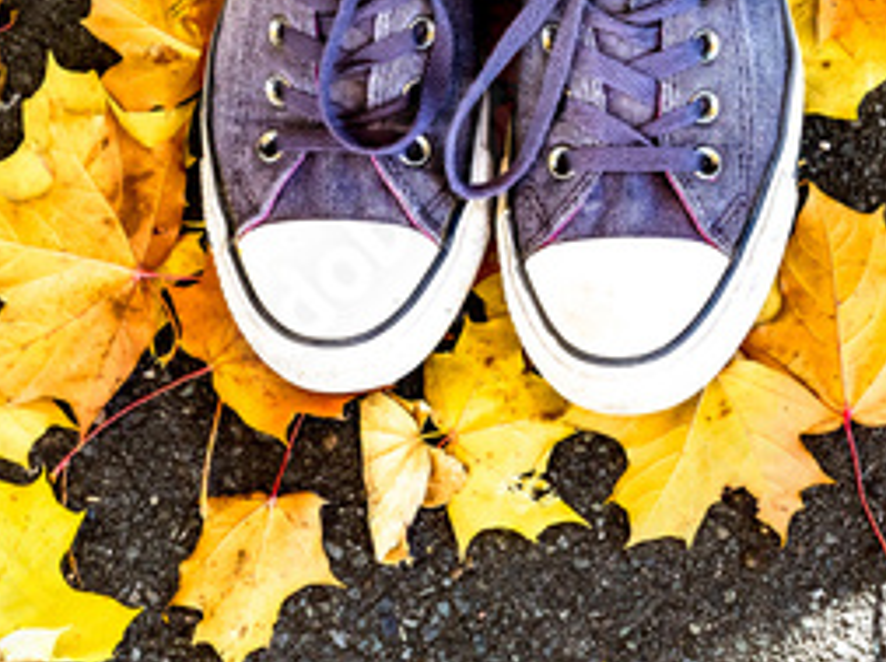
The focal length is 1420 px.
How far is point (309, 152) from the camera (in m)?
0.526
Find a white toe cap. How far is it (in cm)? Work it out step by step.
Position in the image: (334, 274)
Opposite edges: (246, 274), (428, 271)
Apparent span = √((428 - 246)² + (274 - 271)²) = 182 px
True span ≈ 6.7 cm
Distance = focal length × true span / apparent span = 1420 × 6.7 / 182 = 52.3 cm
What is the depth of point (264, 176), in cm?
53.1
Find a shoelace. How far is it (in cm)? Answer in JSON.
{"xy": [614, 26], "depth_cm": 52.1}
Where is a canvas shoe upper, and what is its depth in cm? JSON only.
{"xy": [642, 96], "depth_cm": 52.3}
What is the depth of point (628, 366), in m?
0.524
